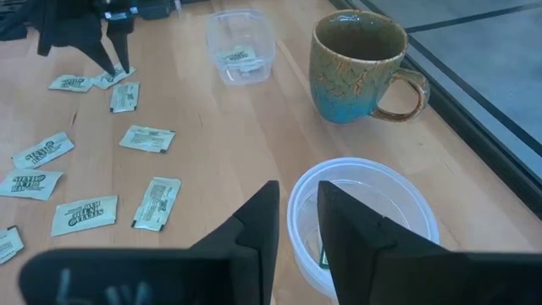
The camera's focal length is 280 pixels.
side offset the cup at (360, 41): Right 10 centimetres.
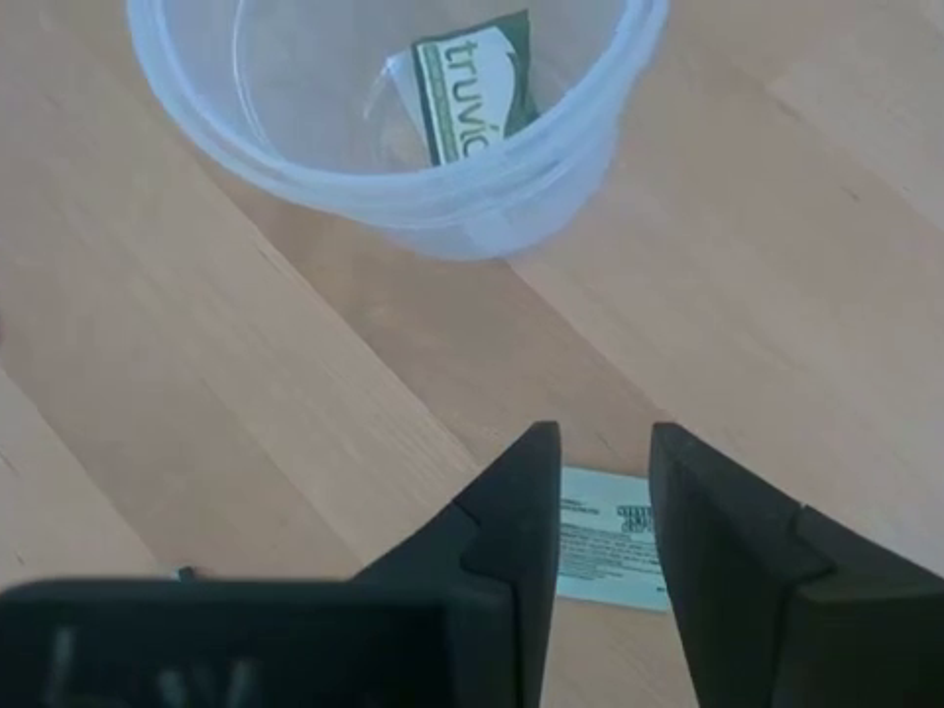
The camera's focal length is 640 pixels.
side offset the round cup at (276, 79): Left 8 centimetres.
